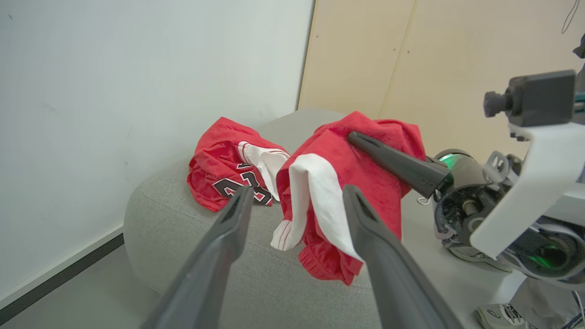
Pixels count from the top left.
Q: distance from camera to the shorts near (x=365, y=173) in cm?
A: roughly 18.9 cm
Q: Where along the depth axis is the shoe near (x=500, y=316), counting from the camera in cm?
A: roughly 58.3 cm
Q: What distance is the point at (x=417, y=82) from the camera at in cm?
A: roughly 133.6 cm
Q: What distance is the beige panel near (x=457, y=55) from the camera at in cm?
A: roughly 120.6 cm
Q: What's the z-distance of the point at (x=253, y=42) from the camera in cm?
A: roughly 96.0 cm
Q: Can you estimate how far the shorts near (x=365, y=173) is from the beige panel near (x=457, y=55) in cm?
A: roughly 149.0 cm
